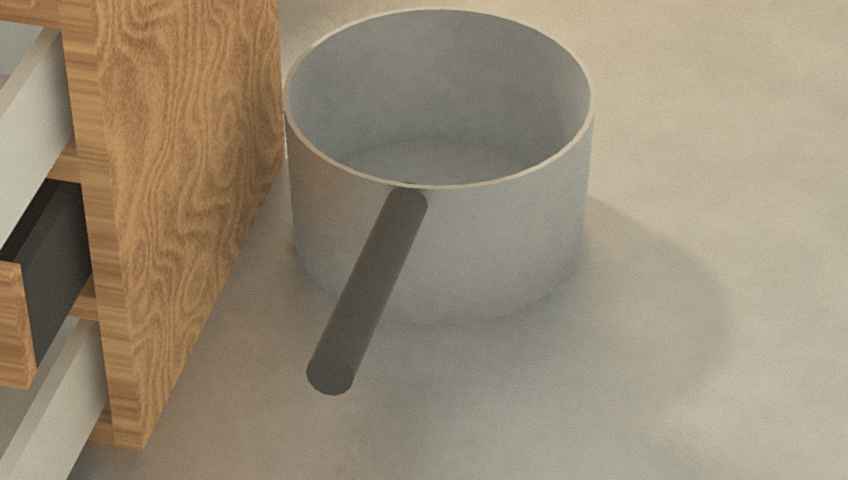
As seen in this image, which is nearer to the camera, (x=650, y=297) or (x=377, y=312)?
(x=377, y=312)

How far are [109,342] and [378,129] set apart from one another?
0.282 meters

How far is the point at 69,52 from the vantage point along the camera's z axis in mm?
921

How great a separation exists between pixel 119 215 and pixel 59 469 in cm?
13.4

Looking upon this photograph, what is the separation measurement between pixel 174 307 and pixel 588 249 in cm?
24.7

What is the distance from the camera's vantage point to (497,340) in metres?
1.137

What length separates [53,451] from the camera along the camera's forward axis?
1.013m

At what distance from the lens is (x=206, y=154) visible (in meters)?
1.102

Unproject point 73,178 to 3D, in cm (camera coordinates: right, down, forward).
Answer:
(-16.0, -2.8, 96.8)

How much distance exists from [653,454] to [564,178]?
0.509 ft

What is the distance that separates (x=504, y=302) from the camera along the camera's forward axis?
3.761 ft

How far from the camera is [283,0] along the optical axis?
139.3 centimetres

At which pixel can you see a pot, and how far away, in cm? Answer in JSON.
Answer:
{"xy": [434, 131], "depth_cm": 126.5}

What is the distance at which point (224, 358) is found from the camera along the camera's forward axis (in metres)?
1.126

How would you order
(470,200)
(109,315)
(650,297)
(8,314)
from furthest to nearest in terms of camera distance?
(650,297)
(470,200)
(109,315)
(8,314)

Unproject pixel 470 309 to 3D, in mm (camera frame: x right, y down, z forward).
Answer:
(25, 37, 1141)

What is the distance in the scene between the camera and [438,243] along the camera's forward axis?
1108 millimetres

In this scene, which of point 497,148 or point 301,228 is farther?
point 497,148
